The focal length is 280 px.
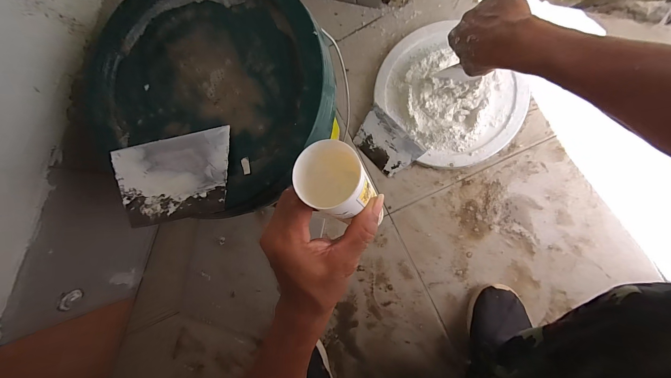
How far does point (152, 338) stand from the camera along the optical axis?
0.77 metres

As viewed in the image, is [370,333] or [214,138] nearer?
[214,138]

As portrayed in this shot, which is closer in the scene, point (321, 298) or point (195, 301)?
point (321, 298)

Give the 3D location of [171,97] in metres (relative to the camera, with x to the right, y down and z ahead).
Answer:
(-0.203, -0.113, 0.349)

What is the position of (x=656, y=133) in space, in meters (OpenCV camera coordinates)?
(0.297, -0.051, 0.261)

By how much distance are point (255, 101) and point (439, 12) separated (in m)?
0.52

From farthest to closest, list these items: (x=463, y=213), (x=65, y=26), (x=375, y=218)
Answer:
(x=463, y=213), (x=65, y=26), (x=375, y=218)

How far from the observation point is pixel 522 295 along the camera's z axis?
0.57 m

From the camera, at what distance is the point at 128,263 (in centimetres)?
66.5

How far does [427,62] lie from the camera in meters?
0.59

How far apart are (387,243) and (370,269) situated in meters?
0.07

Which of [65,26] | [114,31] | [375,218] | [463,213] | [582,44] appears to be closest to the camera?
[375,218]

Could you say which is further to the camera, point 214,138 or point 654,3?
point 654,3

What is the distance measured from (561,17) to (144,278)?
45.18 inches

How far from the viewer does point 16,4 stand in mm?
355

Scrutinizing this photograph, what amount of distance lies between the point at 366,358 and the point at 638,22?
34.99 inches

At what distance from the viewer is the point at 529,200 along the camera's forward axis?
1.894ft

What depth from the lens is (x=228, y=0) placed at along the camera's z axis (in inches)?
13.48

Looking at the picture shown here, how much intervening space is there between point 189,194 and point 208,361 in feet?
1.77

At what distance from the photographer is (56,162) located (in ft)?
1.48

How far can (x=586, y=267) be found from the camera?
0.56 metres

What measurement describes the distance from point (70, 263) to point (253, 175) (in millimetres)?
474

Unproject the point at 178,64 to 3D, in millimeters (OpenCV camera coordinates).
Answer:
(-195, -153, 349)
